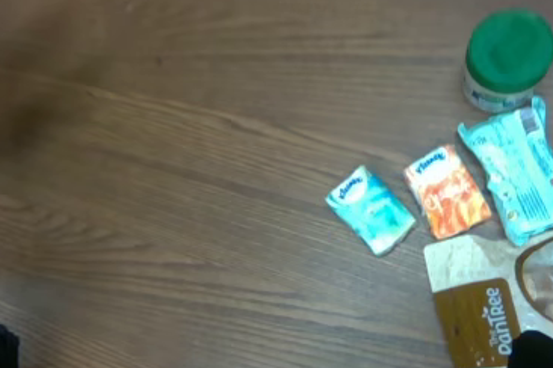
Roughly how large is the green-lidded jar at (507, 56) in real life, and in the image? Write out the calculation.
Actual span ≈ 9.1 cm
Edge pixels: (482, 109), (531, 10)
Span in the image = √((531 − 482)² + (109 − 10)²) = 110 px
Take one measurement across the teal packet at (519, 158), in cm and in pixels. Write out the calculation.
Actual span ≈ 10.7 cm
Edge pixels: (500, 115), (551, 227)
Span in the image = √((551 − 500)² + (227 − 115)²) = 123 px
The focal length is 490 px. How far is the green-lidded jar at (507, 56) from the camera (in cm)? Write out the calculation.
Distance from the camera = focal length × actual span ÷ span in the image = 490 × 9.1 ÷ 110 = 40.5 cm
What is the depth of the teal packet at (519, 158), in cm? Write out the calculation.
Distance from the camera = focal length × actual span ÷ span in the image = 490 × 10.7 ÷ 123 = 42.6 cm
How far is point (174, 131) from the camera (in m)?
0.56
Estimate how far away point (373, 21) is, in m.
0.51
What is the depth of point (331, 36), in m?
0.53
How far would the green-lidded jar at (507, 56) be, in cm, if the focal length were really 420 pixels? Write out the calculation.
Distance from the camera = focal length × actual span ÷ span in the image = 420 × 9.1 ÷ 110 = 34.7 cm
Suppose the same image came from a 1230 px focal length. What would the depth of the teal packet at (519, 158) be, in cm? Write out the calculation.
Distance from the camera = focal length × actual span ÷ span in the image = 1230 × 10.7 ÷ 123 = 107.0 cm
